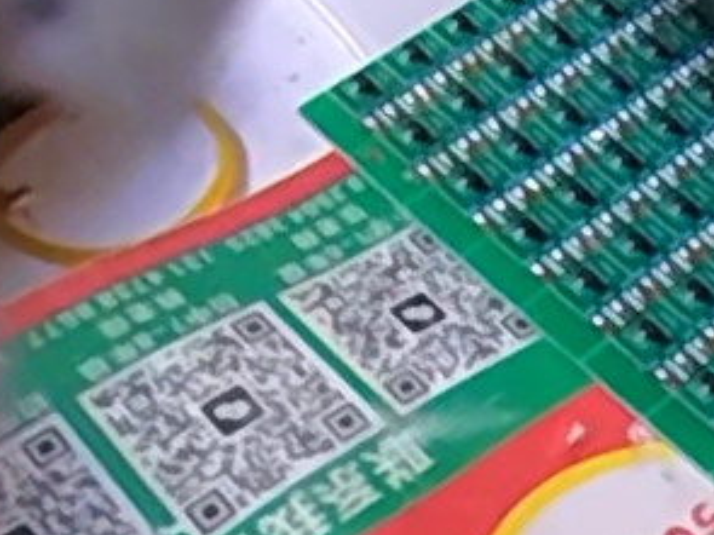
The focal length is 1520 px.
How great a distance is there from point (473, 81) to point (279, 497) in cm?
6.4

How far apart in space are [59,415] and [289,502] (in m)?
0.03

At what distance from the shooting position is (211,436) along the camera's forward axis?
0.550 feet

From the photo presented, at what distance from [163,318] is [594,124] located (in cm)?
5.9

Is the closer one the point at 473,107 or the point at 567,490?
the point at 567,490

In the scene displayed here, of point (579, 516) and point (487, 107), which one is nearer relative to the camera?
point (579, 516)

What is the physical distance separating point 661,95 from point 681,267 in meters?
0.03

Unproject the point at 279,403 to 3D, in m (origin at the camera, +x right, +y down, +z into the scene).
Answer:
(-0.008, 0.015, 0.170)

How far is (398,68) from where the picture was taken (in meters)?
0.20

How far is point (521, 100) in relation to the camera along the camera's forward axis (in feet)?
0.64

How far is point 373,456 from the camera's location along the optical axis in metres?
0.17

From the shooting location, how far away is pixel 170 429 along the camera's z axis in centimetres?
16.9

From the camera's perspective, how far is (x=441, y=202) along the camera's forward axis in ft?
0.61

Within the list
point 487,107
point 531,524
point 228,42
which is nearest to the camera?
point 531,524

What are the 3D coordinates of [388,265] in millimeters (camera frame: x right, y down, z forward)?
(4, 0, 187)

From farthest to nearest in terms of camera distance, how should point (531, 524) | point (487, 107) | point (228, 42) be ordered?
point (228, 42) > point (487, 107) > point (531, 524)

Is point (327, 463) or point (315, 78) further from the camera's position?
point (315, 78)

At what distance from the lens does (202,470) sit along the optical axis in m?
0.17

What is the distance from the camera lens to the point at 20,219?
19.8 cm

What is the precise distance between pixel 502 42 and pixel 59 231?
0.201ft

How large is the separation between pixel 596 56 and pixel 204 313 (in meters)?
0.06

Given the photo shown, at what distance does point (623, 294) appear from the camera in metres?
0.18

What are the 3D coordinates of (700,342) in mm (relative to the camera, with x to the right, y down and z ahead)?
(40, 9, 172)
